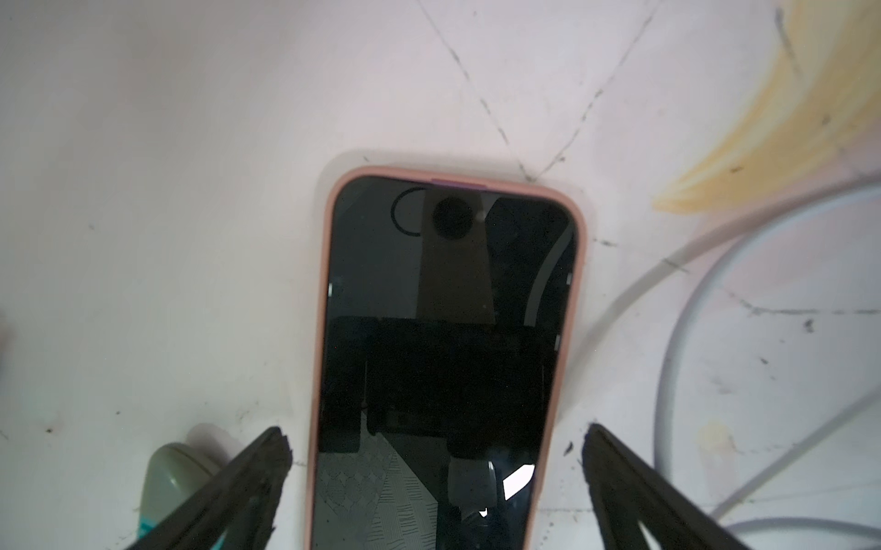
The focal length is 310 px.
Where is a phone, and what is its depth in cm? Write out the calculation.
Pixel: (454, 258)
Edges: (315, 355), (562, 372)
Span in pixels = sqrt((562 - 315)^2 + (372 - 355)^2) = 248 px
True span: about 7.9 cm
Distance from the camera = focal length * true span / span in pixels = 310 * 7.9 / 248 = 9.9 cm
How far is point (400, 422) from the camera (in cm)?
10.1
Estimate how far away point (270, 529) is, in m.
0.086
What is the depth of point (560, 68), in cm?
8.6
